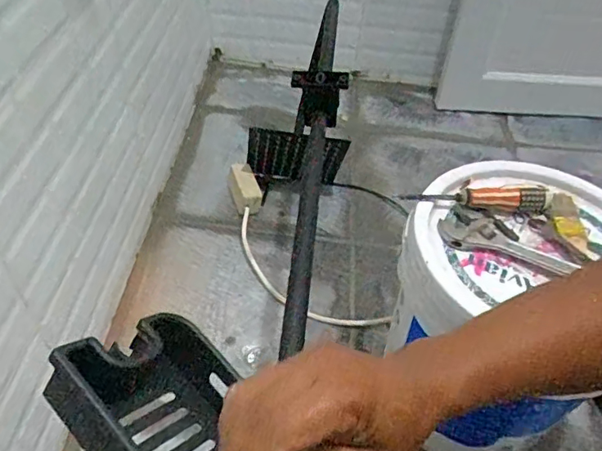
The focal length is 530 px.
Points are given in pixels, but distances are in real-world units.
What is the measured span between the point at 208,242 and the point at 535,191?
58.0 centimetres

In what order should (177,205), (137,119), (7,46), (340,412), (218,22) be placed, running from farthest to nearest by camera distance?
(218,22), (177,205), (137,119), (7,46), (340,412)

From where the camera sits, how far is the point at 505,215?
661 mm

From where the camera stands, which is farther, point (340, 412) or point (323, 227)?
point (323, 227)

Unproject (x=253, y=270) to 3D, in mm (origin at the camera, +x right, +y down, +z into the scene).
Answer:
(-87, 83, 968)

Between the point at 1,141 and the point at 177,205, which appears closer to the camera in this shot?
the point at 1,141

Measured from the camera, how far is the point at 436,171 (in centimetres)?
123.7

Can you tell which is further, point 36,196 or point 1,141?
point 36,196

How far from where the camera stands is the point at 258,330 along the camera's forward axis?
2.884 ft

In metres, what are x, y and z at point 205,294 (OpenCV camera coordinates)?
(-0.166, 0.120, 0.927)

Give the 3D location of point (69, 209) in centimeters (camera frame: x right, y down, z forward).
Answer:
(-29.3, -2.0, 67.6)

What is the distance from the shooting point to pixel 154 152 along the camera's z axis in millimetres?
998

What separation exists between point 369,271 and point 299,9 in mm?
638

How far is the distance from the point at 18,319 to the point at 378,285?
60.6 cm

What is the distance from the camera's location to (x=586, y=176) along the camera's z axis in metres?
1.326

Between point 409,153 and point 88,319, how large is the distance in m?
0.793

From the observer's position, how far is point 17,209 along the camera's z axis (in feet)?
1.856

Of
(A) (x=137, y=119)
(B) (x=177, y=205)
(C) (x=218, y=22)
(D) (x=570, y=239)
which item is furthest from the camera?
(C) (x=218, y=22)

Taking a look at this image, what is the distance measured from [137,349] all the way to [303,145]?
0.689m

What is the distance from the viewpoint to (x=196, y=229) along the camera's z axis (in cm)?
102.3

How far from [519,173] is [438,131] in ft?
2.123

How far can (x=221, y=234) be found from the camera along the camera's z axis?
1024 mm

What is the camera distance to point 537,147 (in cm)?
134.4
